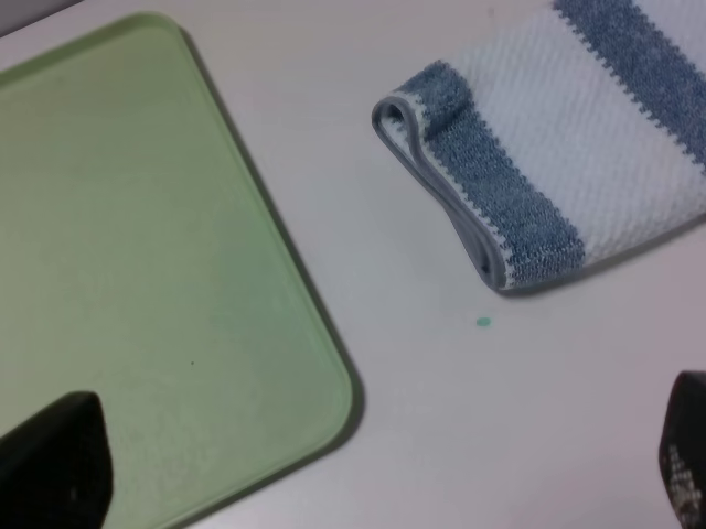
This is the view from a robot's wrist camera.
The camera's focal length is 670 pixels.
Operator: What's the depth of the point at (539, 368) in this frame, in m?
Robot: The camera is 0.402 m from the point at (539, 368).
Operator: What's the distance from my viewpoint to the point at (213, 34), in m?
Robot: 0.535 m from the camera.
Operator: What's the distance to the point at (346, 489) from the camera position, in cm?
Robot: Around 38.9 cm.
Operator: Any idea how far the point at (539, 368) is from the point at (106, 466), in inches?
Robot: My estimate is 13.3 in.
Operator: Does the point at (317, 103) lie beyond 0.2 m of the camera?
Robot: Yes.
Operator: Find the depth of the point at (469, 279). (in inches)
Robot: Looks like 16.9 in.
